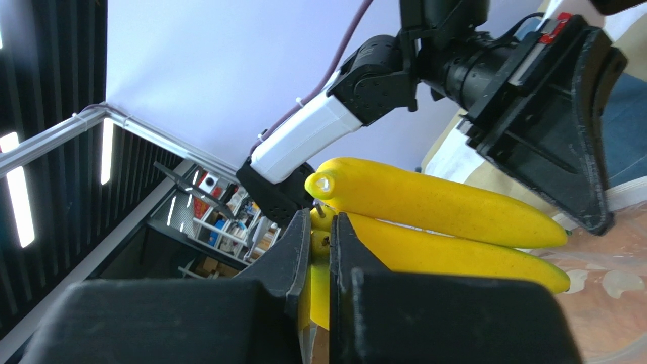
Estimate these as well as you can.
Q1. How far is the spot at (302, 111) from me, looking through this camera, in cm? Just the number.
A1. 38.5

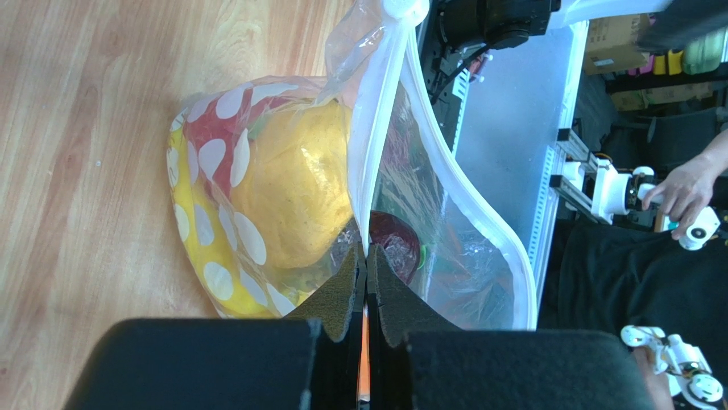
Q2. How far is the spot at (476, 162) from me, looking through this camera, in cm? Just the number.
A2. 60.5

